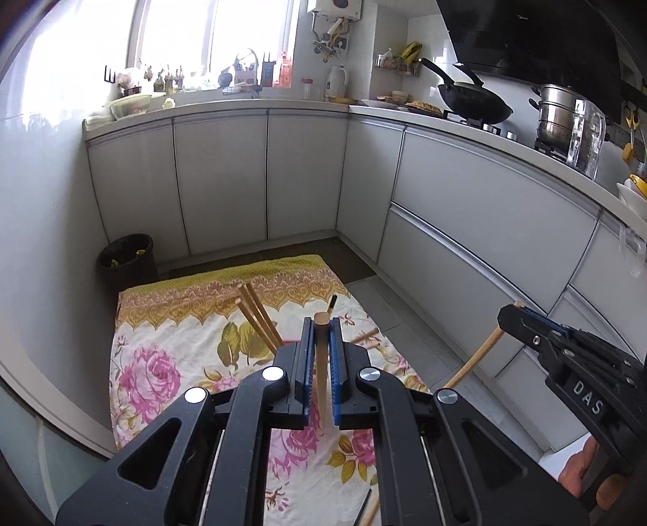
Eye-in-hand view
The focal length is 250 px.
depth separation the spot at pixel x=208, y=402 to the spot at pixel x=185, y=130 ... 708mm
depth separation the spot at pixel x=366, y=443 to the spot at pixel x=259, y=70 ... 813mm
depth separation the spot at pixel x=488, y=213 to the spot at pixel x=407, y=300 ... 460mm
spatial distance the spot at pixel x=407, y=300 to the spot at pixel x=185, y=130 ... 1183mm
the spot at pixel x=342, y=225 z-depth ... 1360mm
